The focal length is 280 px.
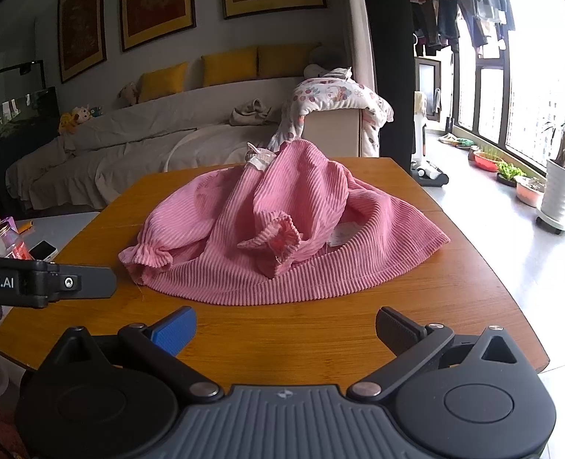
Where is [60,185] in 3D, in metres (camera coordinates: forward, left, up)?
(1.352, 1.443, 0.307)

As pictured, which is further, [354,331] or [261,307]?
[261,307]

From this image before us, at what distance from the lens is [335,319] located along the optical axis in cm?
21.2

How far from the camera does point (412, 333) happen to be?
0.088m

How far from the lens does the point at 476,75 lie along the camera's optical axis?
7.748 ft

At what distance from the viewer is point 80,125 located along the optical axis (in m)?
1.803

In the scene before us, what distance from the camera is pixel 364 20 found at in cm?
101.4

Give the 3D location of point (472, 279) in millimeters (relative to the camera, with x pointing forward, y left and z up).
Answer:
(231, -194, -48)

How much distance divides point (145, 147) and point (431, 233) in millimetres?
1522

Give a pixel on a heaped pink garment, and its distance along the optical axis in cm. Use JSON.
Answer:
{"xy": [283, 229], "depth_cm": 25.3}

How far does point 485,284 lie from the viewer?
22.1cm

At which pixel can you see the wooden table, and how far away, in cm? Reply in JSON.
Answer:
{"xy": [319, 344], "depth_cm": 19.2}

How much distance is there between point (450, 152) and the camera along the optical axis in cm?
261.6

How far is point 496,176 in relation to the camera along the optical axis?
77.32 inches

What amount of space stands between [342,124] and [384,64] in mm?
602

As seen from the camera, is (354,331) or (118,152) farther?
(118,152)

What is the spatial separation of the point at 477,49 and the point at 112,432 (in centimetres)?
328.4

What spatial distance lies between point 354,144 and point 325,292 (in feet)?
2.983

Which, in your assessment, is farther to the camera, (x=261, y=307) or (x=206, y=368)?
(x=261, y=307)
